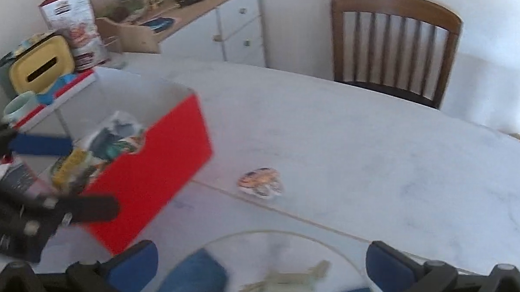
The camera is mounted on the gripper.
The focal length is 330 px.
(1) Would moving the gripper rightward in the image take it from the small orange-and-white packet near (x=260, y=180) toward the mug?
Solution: no
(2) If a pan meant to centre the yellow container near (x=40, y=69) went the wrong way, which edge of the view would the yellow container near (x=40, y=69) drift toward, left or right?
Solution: left
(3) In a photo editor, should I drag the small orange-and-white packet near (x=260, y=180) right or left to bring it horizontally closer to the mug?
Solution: left
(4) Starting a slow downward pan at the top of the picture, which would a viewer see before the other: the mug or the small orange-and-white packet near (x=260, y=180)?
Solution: the mug
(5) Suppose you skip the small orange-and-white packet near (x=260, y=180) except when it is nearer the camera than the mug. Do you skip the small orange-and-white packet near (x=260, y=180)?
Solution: no
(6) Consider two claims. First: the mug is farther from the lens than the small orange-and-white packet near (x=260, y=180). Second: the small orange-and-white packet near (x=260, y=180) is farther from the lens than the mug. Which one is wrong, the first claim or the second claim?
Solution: the second claim
